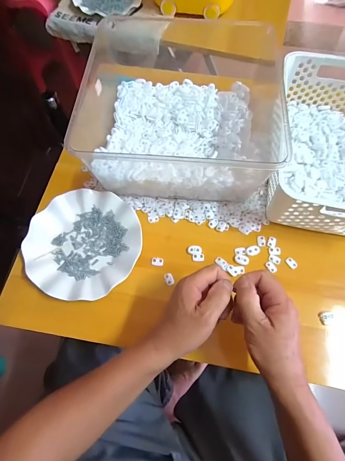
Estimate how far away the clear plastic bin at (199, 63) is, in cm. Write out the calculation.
Edges: (65, 137), (289, 137)
Real size ≈ 39.2 cm
Size in pixels = 289 - 65 = 224 px
Focal length ≈ 270 px
Depth = focal length · real size / size in pixels = 270 · 39.2 / 224 = 47.2 cm
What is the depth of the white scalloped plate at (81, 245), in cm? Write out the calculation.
Edges: (20, 246), (142, 246)
Real size ≈ 19.8 cm
Size in pixels = 142 - 20 = 122 px
Depth = focal length · real size / size in pixels = 270 · 19.8 / 122 = 43.8 cm
